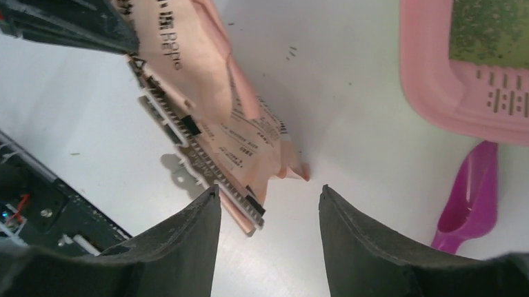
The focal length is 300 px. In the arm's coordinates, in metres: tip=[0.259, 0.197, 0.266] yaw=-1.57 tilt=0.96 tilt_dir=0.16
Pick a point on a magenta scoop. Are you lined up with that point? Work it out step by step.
Magenta scoop: at (467, 220)
Going straight down, the gripper lands at: (315, 179)
Offset right in the picture ≈ 0.168 m
Offset up in the picture ≈ -0.040 m
Picture right, in the arm's axes = (cos(yaw), sin(yaw)) = (cos(-1.57), sin(-1.57)) = (0.001, -1.000)
Picture up, in the arm's axes = (-sin(yaw), cos(yaw)) = (1.000, 0.001)
Move = offset right × picture right + offset up × picture up = 0.168 × (0.001, -1.000) + (-0.040) × (1.000, 0.001) = (-0.040, -0.168) m
Goal = tip + move = (0.259, 0.197) + (-0.040, -0.168) = (0.219, 0.029) m
Distance to move = √((-0.040)² + (-0.168)²) = 0.173 m
Lined up (within 0.02 m)? 0.173 ≥ 0.02, so no
